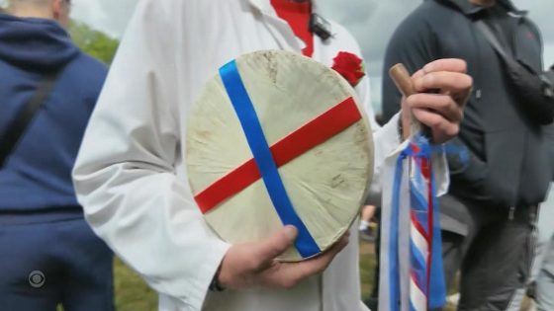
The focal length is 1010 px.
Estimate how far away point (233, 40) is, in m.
1.28
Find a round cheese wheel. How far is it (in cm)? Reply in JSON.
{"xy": [280, 117], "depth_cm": 118.3}
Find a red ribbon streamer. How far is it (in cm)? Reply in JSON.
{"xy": [281, 152], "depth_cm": 118.0}
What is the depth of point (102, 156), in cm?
122.9
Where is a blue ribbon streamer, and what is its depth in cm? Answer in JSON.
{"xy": [265, 157], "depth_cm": 118.5}
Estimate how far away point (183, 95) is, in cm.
126.5
